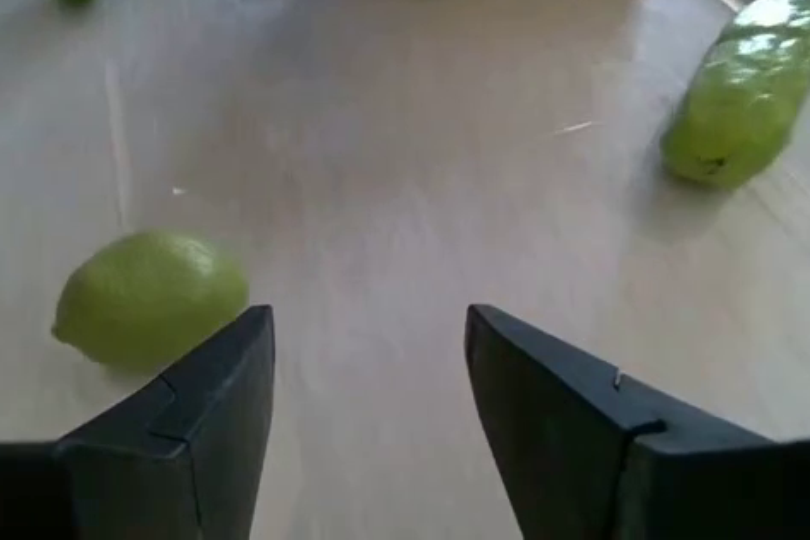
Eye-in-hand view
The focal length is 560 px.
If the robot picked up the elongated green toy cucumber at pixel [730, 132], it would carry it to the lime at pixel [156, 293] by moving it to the left in the frame.
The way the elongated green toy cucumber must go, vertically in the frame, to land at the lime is down.
